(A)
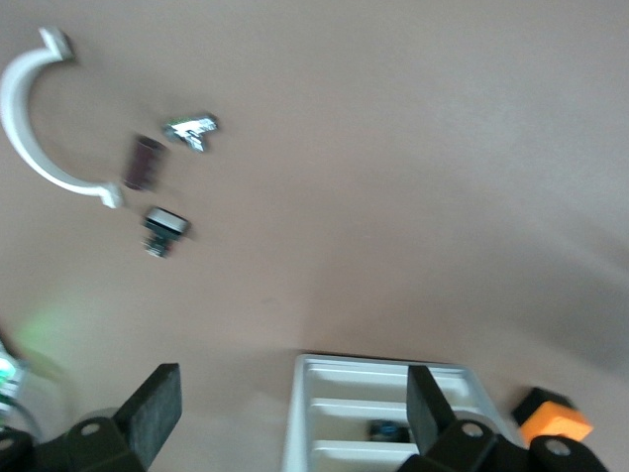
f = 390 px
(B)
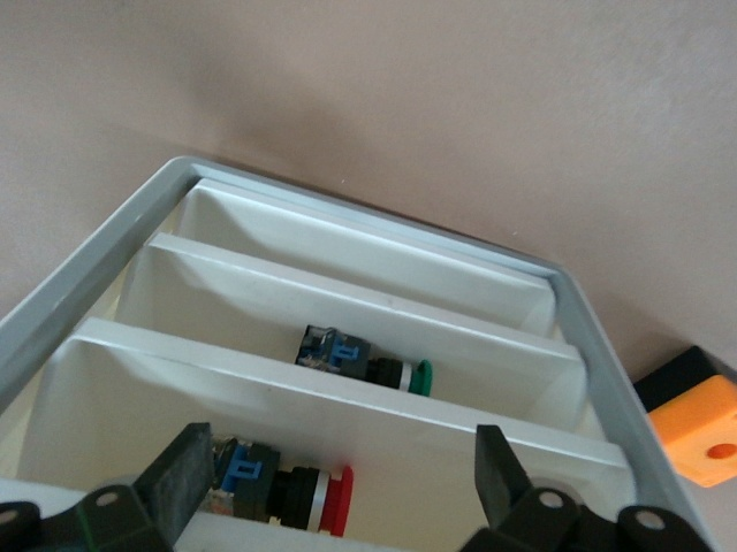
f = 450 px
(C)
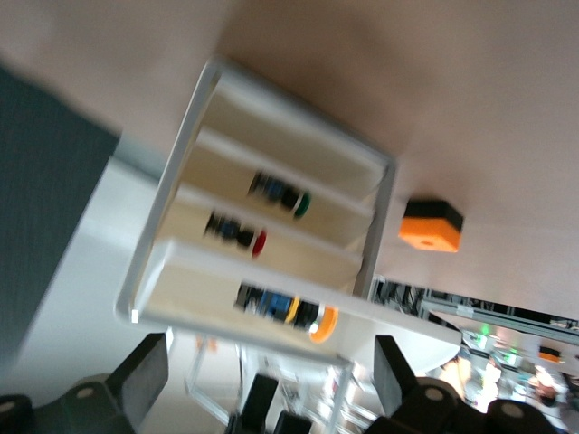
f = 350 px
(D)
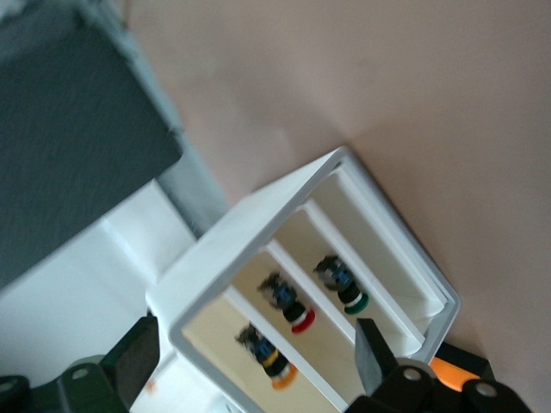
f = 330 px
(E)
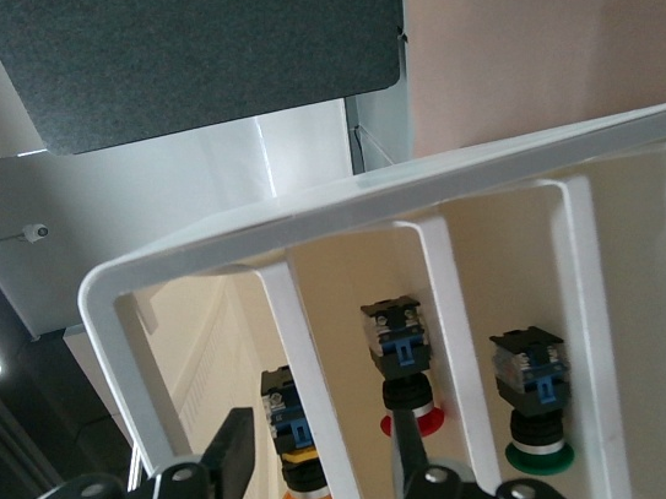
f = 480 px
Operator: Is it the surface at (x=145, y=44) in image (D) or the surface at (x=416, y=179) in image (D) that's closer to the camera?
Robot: The surface at (x=416, y=179) in image (D).
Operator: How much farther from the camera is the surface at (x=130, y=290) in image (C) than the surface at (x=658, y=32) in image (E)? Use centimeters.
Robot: 8.3 cm.
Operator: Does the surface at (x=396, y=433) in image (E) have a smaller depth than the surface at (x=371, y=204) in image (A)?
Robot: Yep.
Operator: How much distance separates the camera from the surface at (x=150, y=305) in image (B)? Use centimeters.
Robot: 24.0 cm.
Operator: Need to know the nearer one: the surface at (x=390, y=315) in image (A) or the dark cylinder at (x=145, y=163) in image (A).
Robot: The dark cylinder at (x=145, y=163) in image (A).
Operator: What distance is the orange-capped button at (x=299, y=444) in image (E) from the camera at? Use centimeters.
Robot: 23.3 cm.
